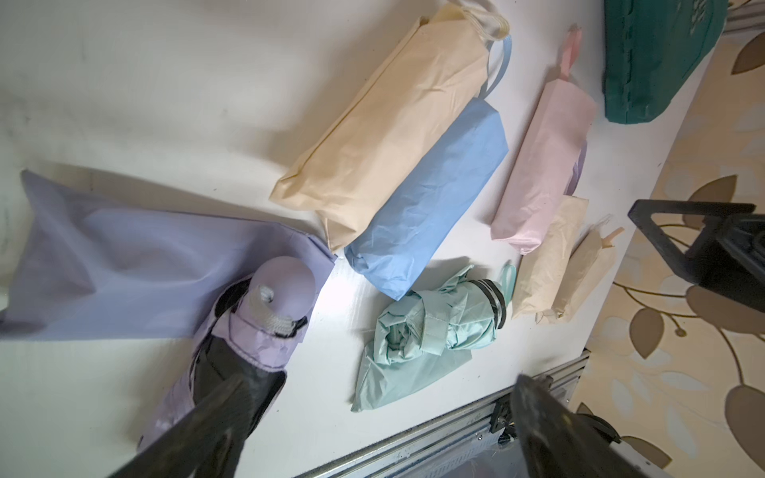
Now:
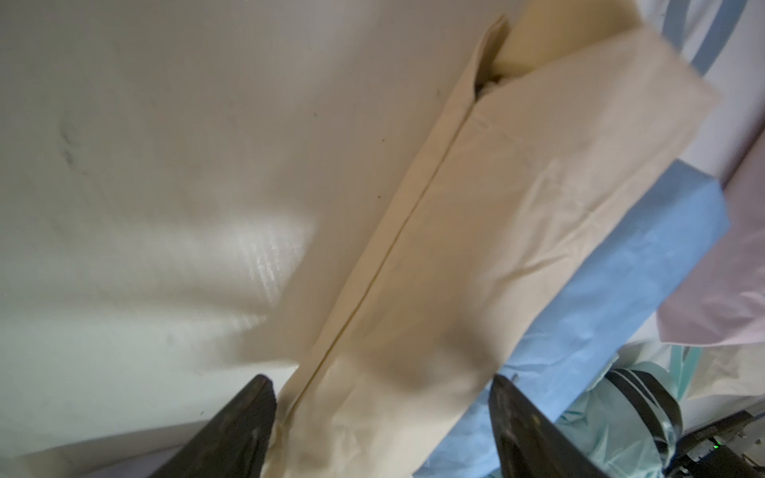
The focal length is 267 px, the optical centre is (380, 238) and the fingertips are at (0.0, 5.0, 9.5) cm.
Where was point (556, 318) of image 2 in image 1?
[441, 161]
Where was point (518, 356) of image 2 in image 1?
[427, 183]
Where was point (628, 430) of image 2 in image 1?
[477, 297]
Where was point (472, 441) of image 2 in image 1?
[399, 228]
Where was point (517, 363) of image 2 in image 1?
[425, 184]
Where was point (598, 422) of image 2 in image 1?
[462, 292]
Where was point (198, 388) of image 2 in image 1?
[223, 164]
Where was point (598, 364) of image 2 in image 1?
[462, 200]
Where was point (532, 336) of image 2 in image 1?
[434, 173]
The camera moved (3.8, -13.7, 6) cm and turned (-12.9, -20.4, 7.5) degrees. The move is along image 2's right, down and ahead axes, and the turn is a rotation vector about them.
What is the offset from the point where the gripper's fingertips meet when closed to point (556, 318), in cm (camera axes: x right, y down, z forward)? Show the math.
Match in image 1: (441, 161)
Lens distortion: small
With the camera's turn undone = (441, 161) rotated by (12.9, 20.4, -7.5) degrees = (550, 52)
Shift in y = 52 - 318 = -266 px
Pixels from centre = 52 - 238 = -186 px
Depth = (focal length · move down - pixels from centre · move ahead) / shift = (267 · (-13.7) - (-186) · 6) / (-266) = (-3657.9 - (-1116)) / (-266) = -2541.9 / (-266) = 9.6 cm
Right of the camera ≈ 6.3 cm
Down from the camera ≈ 2.7 cm
From the fingertips = (right, down, depth) - fingertips = (6.3, 2.7, 9.6) - (0.0, 5.0, 9.5) = (6.3, -2.3, 0.1) cm
Between the fingers? no
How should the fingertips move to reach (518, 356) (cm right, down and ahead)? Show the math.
Match in image 1: (427, 183)
Lens distortion: small
With the camera's turn undone = (427, 183) rotated by (12.9, 20.4, -7.5) degrees = (532, 88)
Shift in y = 88 - 356 = -268 px
Pixels from centre = 88 - 238 = -150 px
Depth = (focal length · move down - pixels from centre · move ahead) / shift = (267 · (-13.7) - (-150) · 6) / (-268) = (-3657.9 - (-900)) / (-268) = -2757.9 / (-268) = 10.3 cm
Right of the camera ≈ 5.3 cm
Down from the camera ≈ 4.3 cm
From the fingertips = (right, down, depth) - fingertips = (5.3, 4.3, 10.3) - (0.0, 5.0, 9.5) = (5.3, -0.7, 0.8) cm
Between the fingers? no
